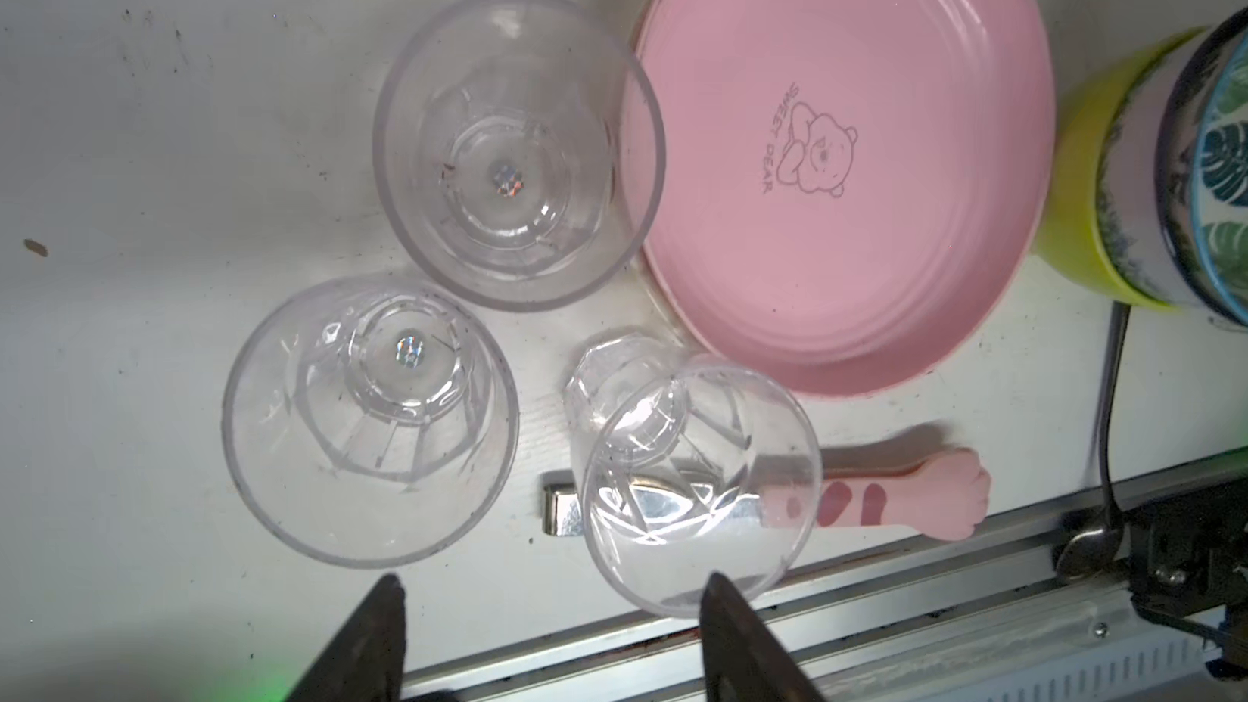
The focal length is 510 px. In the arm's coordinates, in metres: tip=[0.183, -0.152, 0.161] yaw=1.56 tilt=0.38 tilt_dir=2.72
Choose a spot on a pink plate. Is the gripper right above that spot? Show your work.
Pink plate: pixel (842, 41)
Spot straight below the gripper: (493, 381)
Offset right in the picture ≈ 0.150 m
Offset up in the picture ≈ 0.143 m
Picture right, in the arm's axes = (cos(yaw), sin(yaw)) = (cos(1.56), sin(1.56)) = (0.011, 1.000)
Picture up, in the arm's axes = (-sin(yaw), cos(yaw)) = (-1.000, 0.011)
Move = offset right × picture right + offset up × picture up = 0.150 × (0.011, 1.000) + 0.143 × (-1.000, 0.011) = (-0.141, 0.152) m
Target = tip + move = (0.183, -0.152) + (-0.141, 0.152) = (0.042, 0.000) m
Distance to move = √((-0.141)² + 0.152²) = 0.207 m
Lined up (within 0.02 m)? 0.207 ≥ 0.02, so no
